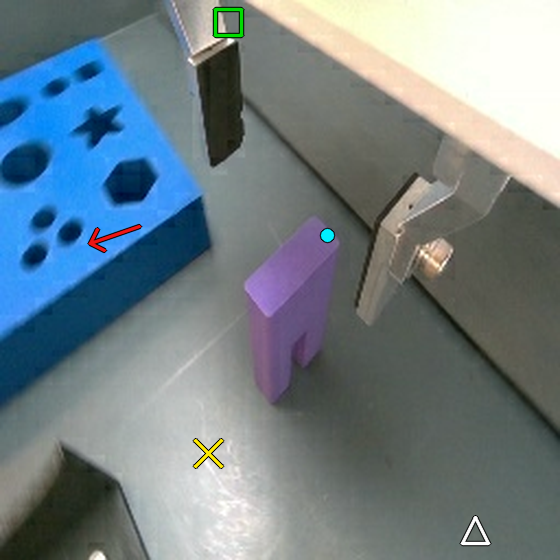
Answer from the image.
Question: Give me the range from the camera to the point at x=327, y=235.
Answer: 18.7 centimeters

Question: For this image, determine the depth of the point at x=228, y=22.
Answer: 40.7 centimeters

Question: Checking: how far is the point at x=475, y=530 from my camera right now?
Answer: 21.4 centimeters

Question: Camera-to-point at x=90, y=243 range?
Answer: 25.0 centimeters

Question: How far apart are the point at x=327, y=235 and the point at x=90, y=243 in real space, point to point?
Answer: 17.6 centimeters

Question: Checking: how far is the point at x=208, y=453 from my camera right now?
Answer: 23.5 centimeters

